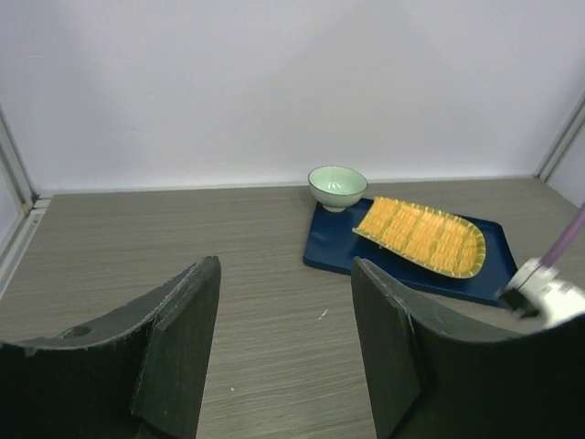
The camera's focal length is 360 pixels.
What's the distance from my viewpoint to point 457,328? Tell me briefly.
I'd say 75 mm.
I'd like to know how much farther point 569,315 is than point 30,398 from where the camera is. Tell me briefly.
The gap is 186 mm.
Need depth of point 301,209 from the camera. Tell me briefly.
Around 694 mm.
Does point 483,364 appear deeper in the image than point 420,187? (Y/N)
N
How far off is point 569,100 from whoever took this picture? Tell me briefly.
About 819 mm from the camera.
